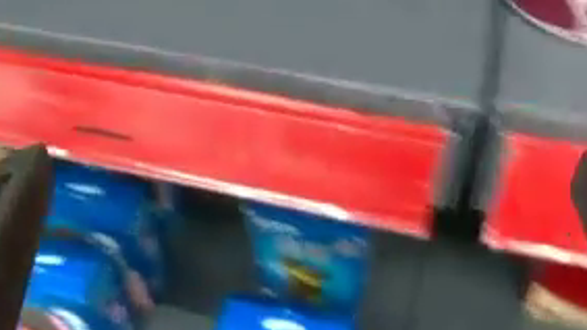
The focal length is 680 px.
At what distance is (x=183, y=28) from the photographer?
0.260 m

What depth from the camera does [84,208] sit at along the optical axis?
53.4cm

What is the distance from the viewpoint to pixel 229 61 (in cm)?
24.7

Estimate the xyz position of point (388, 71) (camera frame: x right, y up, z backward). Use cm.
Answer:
(3.3, 3.3, -24.1)

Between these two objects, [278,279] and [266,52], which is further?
[278,279]

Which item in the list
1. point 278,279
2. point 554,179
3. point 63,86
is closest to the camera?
point 554,179

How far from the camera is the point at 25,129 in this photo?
0.275 meters

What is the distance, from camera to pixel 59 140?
273 millimetres

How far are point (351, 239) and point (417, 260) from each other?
0.131m

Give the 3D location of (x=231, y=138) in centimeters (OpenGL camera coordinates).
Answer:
(-2.3, 1.0, -25.1)

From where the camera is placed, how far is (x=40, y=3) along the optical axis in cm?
27.5

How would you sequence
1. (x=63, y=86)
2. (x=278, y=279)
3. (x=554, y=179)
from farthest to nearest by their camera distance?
(x=278, y=279) → (x=63, y=86) → (x=554, y=179)

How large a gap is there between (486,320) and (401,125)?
0.406 m

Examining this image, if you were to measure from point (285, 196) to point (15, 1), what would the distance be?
0.450ft

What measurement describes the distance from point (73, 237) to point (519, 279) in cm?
38.6

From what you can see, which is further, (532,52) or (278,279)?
(278,279)

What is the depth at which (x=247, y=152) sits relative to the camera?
25.2 centimetres

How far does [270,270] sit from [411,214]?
1.103ft

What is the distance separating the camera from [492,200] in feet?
0.769

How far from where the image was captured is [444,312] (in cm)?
59.2

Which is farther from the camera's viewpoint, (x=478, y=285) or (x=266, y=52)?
(x=478, y=285)

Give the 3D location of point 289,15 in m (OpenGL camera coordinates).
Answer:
(-0.002, 0.057, -0.262)

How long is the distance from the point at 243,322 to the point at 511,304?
0.256m
